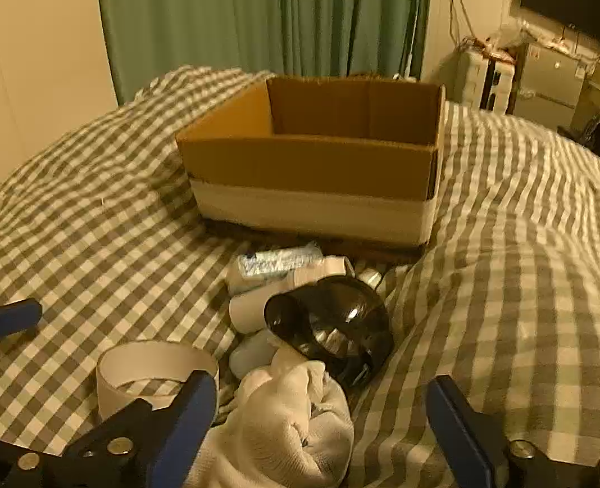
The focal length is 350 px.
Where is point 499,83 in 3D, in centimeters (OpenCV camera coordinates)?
(104.0, -90.1, 149.7)

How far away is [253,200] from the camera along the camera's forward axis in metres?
0.290

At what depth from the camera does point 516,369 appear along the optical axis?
10.9cm

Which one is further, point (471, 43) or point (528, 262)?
point (471, 43)

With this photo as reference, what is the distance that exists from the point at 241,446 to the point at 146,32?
1.192 metres

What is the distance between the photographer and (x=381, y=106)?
1.236 feet

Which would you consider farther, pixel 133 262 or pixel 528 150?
pixel 528 150

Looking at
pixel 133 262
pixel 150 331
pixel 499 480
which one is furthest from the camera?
pixel 133 262

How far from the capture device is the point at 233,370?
237 millimetres

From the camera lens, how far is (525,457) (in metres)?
0.057

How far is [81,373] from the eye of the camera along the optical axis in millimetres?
165

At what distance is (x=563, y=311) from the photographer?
121mm

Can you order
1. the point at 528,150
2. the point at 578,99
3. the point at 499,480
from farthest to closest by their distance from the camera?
the point at 578,99 > the point at 528,150 > the point at 499,480

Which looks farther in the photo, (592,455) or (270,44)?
(270,44)

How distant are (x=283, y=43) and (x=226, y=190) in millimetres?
2200

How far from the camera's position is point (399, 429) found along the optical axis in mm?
133

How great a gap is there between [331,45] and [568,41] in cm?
162.1

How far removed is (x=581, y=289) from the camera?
0.430ft

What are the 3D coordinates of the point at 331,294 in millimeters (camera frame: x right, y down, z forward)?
(18, 29, 199)

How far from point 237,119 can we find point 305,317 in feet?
0.862

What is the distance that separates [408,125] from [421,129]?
1.6 cm

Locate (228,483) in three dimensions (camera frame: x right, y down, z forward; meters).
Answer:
(-0.033, 0.102, 0.122)

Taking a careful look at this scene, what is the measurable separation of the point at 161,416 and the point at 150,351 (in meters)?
0.132
